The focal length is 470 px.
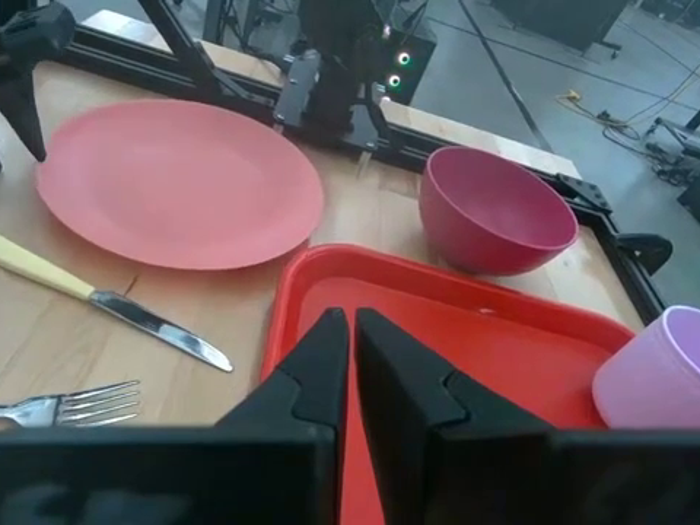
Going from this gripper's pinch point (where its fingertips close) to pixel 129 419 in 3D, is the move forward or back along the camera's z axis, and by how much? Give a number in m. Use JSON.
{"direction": "forward", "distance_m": 0.150}

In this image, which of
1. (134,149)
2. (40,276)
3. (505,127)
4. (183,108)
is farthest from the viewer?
(505,127)

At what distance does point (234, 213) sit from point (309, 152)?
0.156 metres

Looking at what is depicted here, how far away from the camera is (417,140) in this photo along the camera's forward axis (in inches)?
24.10

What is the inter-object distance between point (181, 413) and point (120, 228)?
0.165 meters

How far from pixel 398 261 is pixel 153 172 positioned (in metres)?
0.236

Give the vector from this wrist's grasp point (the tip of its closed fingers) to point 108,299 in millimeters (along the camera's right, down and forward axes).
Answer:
(-163, 7, 195)

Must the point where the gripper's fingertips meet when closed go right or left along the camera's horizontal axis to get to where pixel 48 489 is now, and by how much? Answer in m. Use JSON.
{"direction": "left", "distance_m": 0.023}

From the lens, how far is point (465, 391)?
7.2cm

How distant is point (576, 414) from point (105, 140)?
1.528 feet

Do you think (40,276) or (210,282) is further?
(210,282)

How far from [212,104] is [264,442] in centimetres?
55.6

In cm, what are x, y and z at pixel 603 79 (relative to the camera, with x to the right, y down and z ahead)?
(249.0, -181.4, 490.3)

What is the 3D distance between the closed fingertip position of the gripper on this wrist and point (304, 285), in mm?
266

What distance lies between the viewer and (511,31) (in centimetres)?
488.7

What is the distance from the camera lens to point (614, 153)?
373.0 centimetres

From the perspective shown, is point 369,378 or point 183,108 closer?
point 369,378

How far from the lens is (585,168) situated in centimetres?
334.0

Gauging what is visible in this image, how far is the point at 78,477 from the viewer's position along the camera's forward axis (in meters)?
0.033

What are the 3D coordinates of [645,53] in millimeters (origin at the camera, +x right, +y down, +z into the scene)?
(2786, -1986, 4729)

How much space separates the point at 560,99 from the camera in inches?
167.55

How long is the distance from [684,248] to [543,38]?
9.648ft

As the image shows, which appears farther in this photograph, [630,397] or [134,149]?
[134,149]

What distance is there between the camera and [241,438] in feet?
0.112

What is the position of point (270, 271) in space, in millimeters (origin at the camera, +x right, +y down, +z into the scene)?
(-66, 8, 384)

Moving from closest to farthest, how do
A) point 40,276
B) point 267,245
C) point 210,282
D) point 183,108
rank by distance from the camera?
point 40,276 < point 210,282 < point 267,245 < point 183,108

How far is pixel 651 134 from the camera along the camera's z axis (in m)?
3.972
